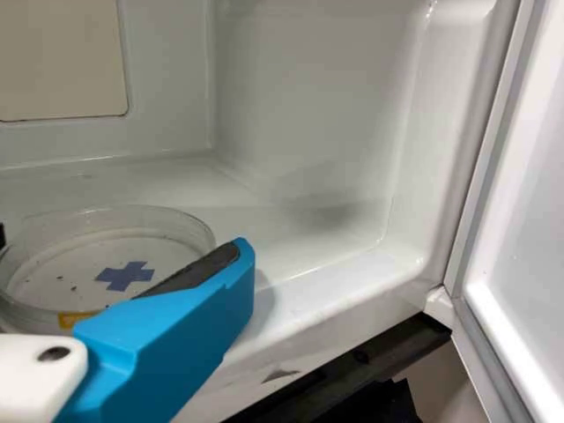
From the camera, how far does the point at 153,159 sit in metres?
0.41

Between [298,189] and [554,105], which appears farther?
[298,189]

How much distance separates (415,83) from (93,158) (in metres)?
0.31

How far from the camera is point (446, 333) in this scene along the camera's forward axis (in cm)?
25.1

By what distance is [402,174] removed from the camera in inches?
9.31

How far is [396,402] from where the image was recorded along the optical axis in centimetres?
23.9

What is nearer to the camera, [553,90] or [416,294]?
[553,90]

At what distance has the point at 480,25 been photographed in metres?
0.18

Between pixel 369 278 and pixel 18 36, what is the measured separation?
0.33 m

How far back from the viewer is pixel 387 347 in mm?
240

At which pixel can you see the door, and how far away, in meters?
(529, 220), 0.175 meters

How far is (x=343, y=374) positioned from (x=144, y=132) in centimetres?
29.1

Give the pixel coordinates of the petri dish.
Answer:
[66, 261]

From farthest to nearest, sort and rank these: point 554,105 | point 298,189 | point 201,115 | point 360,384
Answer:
point 201,115 > point 298,189 > point 360,384 > point 554,105

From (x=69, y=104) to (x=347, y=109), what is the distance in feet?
0.83

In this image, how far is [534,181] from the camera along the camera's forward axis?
173 millimetres

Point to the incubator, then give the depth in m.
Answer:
(326, 131), 0.281 m

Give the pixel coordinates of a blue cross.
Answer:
[126,275]

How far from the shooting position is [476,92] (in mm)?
192

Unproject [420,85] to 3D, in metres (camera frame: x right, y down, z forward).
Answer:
(0.075, -0.067, 0.214)

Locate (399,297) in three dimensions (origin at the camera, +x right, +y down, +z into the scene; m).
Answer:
(0.069, 0.051, 0.234)
